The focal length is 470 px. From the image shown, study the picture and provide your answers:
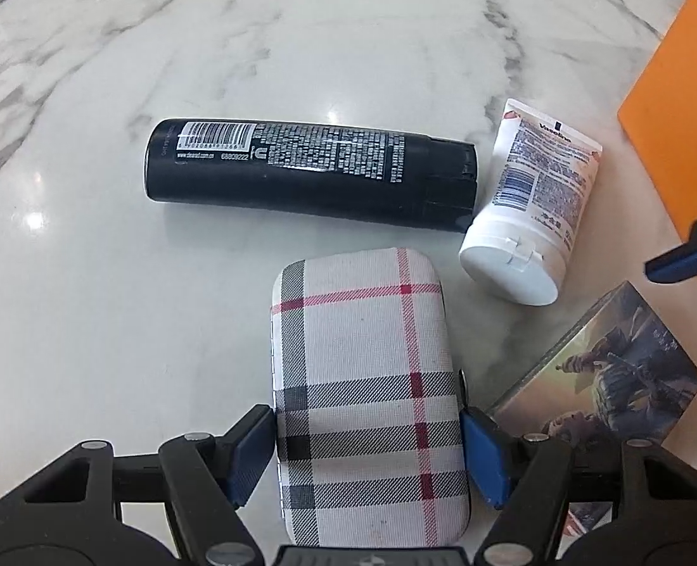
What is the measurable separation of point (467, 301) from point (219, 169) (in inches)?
4.33

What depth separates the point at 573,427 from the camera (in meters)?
0.141

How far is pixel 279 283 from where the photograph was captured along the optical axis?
0.167 m

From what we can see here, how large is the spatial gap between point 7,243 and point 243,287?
5.16 inches

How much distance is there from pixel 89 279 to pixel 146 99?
0.350 ft

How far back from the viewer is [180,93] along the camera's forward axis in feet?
0.751

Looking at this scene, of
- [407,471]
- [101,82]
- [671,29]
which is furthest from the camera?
[101,82]

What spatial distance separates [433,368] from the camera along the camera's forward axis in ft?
0.481

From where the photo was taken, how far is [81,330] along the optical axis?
17.5cm

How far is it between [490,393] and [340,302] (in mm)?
68

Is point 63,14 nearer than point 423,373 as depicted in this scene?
No

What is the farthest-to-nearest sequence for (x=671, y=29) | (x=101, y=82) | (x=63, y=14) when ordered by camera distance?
(x=63, y=14)
(x=101, y=82)
(x=671, y=29)

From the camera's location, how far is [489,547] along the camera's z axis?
5.6cm

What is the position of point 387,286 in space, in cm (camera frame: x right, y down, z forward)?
(1.3, 0.1, 15.9)

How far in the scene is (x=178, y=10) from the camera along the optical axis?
0.864 ft

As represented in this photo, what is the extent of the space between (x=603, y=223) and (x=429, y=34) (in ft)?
0.495

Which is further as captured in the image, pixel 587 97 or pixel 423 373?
pixel 587 97

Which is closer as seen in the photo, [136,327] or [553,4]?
[136,327]

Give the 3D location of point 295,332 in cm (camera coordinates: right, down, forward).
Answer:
(-1.8, 1.6, 15.7)

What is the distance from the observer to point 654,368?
14.7 centimetres

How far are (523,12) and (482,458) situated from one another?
29.7 cm

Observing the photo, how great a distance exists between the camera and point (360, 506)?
0.437 feet

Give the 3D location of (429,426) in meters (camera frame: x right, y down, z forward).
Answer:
(0.025, 0.044, 0.140)
